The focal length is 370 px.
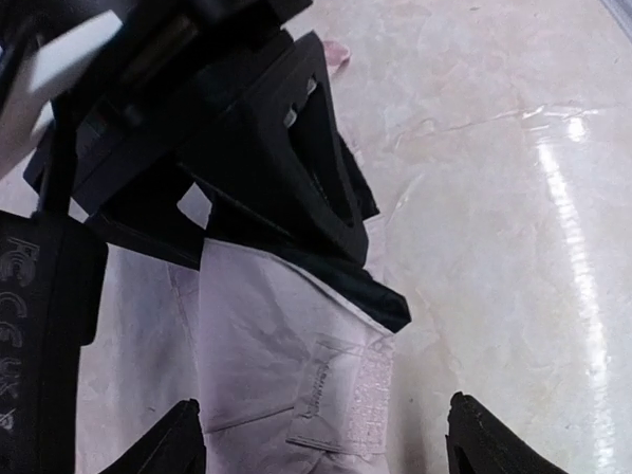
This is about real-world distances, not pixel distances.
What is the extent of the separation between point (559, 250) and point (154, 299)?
203mm

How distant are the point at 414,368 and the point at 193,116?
12.0 cm

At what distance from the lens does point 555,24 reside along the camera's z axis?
154mm

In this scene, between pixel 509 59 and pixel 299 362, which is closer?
pixel 299 362

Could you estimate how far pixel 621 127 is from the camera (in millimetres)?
128

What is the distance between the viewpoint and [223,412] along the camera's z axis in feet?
0.318

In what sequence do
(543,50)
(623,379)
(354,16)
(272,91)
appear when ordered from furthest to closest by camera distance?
(354,16) > (543,50) > (623,379) > (272,91)

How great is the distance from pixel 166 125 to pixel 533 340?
140 millimetres

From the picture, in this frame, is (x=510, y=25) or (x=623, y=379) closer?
(x=623, y=379)

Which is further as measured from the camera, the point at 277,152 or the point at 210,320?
the point at 210,320

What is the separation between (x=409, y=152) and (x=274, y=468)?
0.456 feet

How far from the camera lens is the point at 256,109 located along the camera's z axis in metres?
0.074

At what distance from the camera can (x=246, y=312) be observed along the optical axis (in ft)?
0.329

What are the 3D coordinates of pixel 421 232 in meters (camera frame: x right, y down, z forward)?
(0.044, -0.002, 0.153)

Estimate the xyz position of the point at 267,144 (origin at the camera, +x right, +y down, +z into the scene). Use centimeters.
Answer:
(-1.0, -2.0, 7.9)

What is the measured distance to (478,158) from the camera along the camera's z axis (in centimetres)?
15.2

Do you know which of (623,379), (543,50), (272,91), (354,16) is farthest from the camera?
(354,16)

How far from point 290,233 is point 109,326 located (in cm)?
16.9

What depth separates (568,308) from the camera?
0.120 metres

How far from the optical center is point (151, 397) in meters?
0.179

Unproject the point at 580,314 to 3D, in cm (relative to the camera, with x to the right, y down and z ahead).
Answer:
(10.3, 3.0, 11.8)

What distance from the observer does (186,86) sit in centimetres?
6.5
